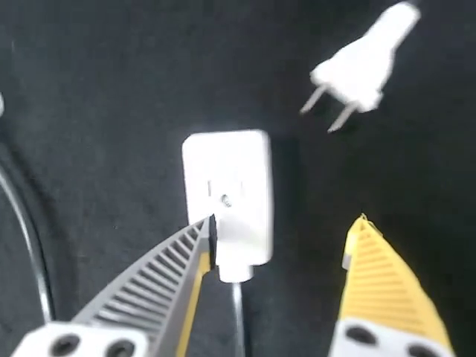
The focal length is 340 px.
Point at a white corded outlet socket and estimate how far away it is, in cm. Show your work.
Position in the image: (227, 165)
Endpoints: (224, 131), (235, 282)
Apparent span = sqrt((235 - 224)^2 + (282 - 131)^2) = 151 px
True span: about 5.5 cm
Distance from the camera = focal length * true span / apparent span = 340 * 5.5 / 151 = 12.4 cm
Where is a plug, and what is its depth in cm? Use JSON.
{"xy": [354, 76], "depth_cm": 12.5}
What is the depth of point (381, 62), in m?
0.12
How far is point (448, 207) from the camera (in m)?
0.13
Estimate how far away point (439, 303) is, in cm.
13.5
